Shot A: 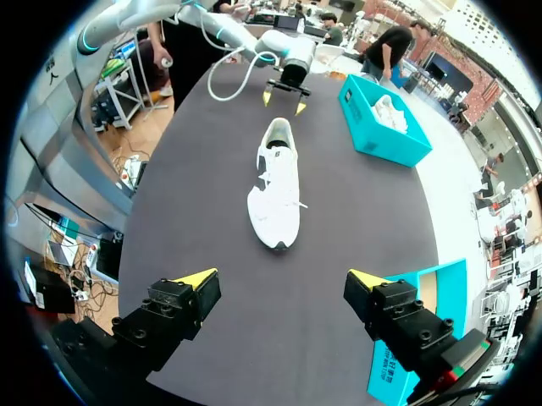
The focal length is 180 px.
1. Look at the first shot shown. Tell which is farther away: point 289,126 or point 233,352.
point 289,126
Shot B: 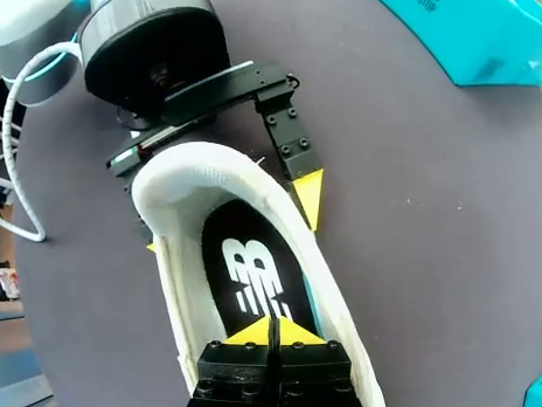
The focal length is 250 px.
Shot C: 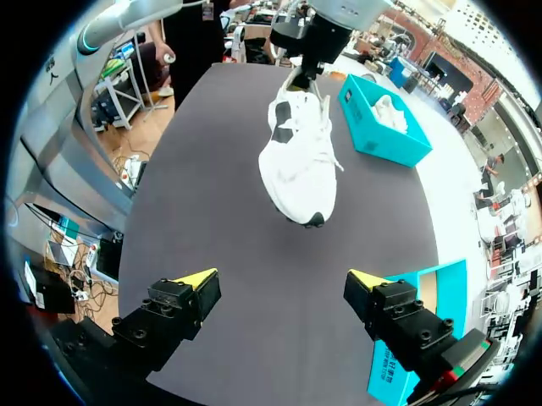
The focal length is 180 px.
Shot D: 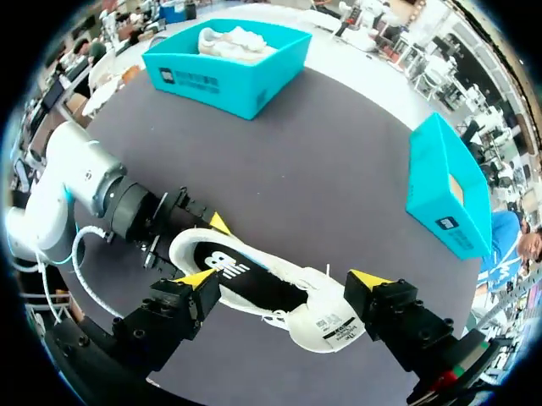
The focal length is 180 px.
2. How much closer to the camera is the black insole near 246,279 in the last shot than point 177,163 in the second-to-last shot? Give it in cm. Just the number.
17.6
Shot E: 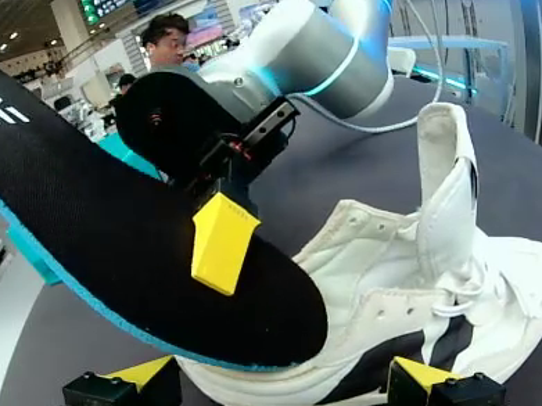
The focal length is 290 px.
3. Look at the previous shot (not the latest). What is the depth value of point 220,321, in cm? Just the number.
24.1
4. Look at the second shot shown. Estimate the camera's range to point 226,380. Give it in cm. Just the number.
6.6
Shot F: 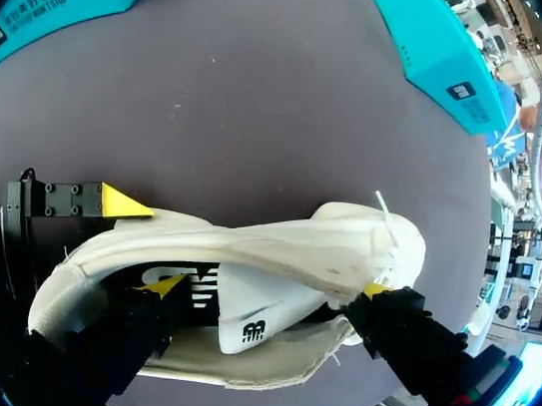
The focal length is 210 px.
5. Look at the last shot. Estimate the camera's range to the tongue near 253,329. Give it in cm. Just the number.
9.3
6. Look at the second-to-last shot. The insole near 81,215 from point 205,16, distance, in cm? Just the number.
693.3
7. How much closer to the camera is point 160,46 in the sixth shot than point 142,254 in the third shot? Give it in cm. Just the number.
17.0
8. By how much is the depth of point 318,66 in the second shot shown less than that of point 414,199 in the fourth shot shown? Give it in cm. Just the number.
12.4
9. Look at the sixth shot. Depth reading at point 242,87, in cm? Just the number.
16.4
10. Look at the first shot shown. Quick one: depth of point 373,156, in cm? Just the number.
55.9
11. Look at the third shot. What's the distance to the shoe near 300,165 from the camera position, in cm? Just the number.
22.5
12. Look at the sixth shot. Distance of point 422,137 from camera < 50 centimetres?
yes
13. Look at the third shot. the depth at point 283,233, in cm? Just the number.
39.4
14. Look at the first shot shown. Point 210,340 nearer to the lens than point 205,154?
yes
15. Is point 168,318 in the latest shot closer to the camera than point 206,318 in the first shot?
yes
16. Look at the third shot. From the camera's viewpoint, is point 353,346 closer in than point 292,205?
no
